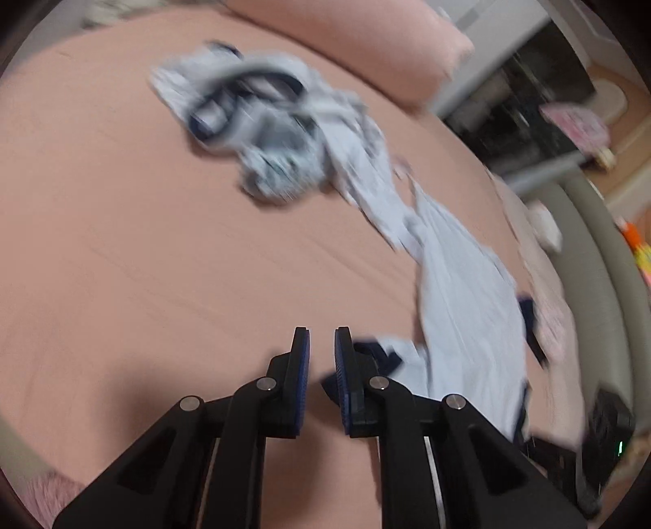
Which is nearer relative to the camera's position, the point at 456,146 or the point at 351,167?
the point at 351,167

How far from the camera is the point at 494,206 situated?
75.6 centimetres

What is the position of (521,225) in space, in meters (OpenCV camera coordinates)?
(0.942, -0.203, 0.892)

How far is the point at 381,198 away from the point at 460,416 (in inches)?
10.49

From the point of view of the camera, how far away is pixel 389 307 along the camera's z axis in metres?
0.235

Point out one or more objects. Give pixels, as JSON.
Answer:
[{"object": "pink pillow", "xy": [366, 49]}]

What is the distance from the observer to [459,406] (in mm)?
61

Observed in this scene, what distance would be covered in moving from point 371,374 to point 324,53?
2.766 feet

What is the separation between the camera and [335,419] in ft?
0.521

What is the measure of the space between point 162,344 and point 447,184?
1.977 feet

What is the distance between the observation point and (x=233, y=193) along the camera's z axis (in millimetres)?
197

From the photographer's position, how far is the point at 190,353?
0.132 m

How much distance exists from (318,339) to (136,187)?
189 millimetres

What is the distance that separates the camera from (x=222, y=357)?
0.141m

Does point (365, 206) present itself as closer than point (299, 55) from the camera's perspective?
Yes

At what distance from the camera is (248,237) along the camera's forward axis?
188mm

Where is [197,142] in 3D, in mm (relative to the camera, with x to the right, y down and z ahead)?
(-121, -123, 199)

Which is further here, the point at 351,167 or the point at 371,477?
the point at 351,167
